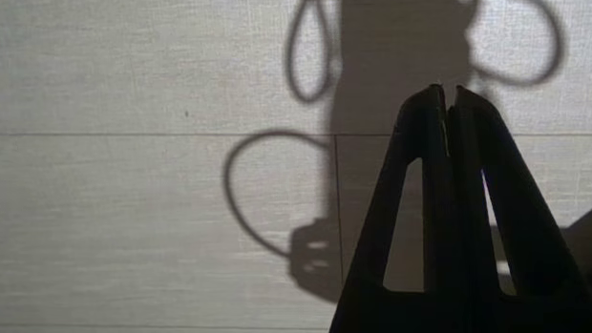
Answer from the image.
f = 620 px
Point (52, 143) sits 57 centimetres from the camera.
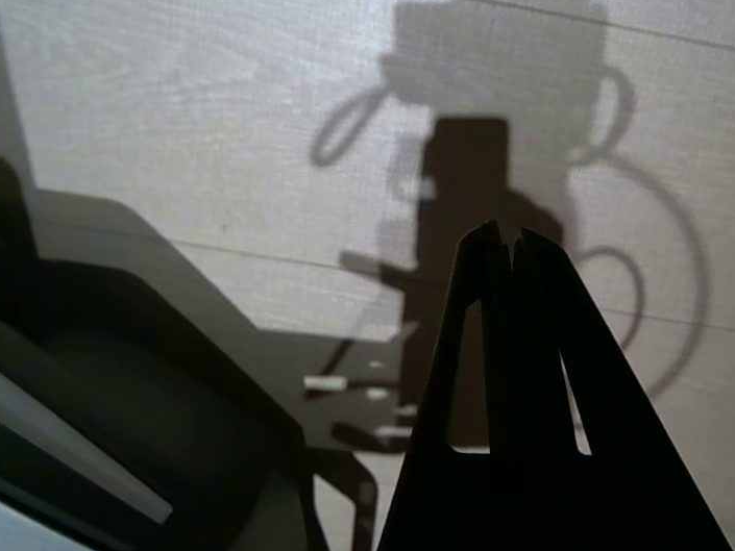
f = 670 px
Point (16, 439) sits 30 centimetres from the camera.
